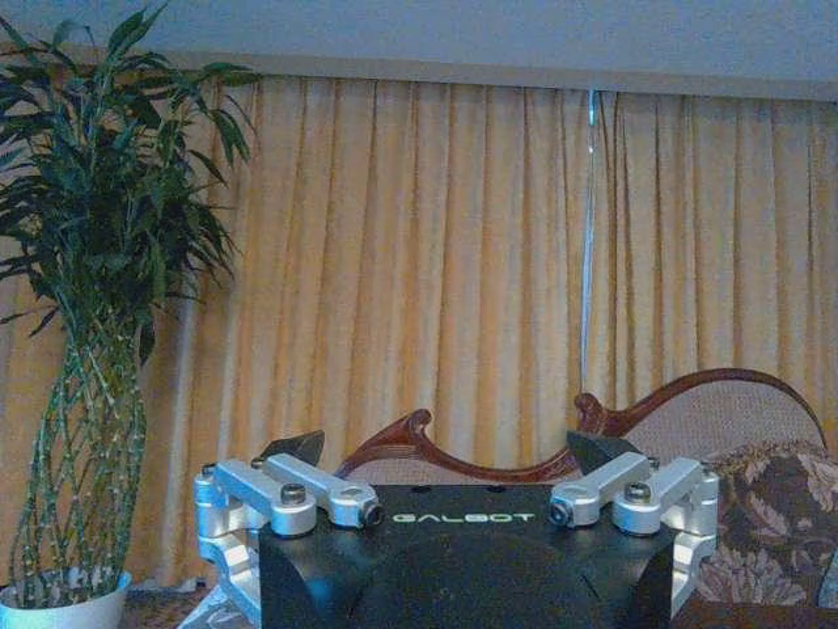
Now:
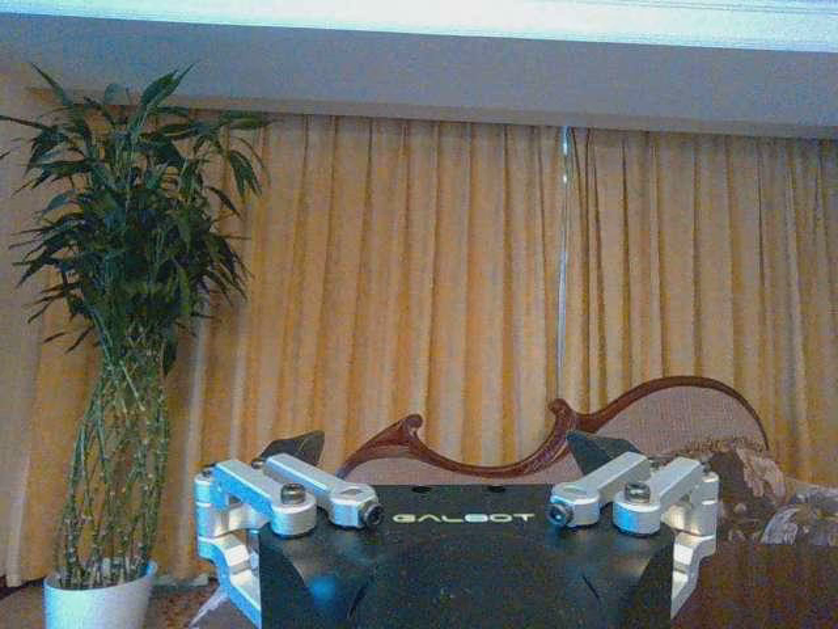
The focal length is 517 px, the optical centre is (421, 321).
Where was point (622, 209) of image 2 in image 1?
[654, 182]
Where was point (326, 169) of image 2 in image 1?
[326, 137]
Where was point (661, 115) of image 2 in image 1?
[703, 74]
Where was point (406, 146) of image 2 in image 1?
[415, 111]
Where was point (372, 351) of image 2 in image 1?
[376, 339]
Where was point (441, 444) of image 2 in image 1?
[452, 444]
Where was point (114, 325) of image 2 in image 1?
[79, 305]
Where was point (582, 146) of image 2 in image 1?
[610, 112]
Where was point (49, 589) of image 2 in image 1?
[3, 607]
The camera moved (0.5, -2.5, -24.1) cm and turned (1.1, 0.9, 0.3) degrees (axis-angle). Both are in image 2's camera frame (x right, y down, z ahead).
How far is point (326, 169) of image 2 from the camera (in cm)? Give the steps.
In image 1: (326, 137)
Lens distortion: small
Without the rotation = (326, 137) rotated by (-1.1, -0.9, -0.3) degrees = (317, 148)
Shift in y = 148 - 169 = -21 px
Pixels from centre = 148 - 321 = -173 px
Depth = (focal length * move down - pixels from centre * move ahead) / shift = (517 * (-2.5) - (-173) * (-24.1)) / (-21) = (-1292.5 - 4169.3) / (-21) = -5461.8 / (-21) = 260.1 cm
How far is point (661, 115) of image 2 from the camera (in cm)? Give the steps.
In image 1: (703, 74)
Lens distortion: small
Without the rotation = (703, 74) rotated by (-1.1, -0.9, -0.3) degrees = (689, 87)
Shift in x = 689 - 661 = 28 px
Pixels from centre = 689 - 421 = 268 px
Depth = (focal length * move right - pixels from centre * move ahead) / shift = (517 * 0.5 - 268 * (-24.1)) / 28 = (258.5 - (-6458.8)) / 28 = 6717.3 / 28 = 239.9 cm
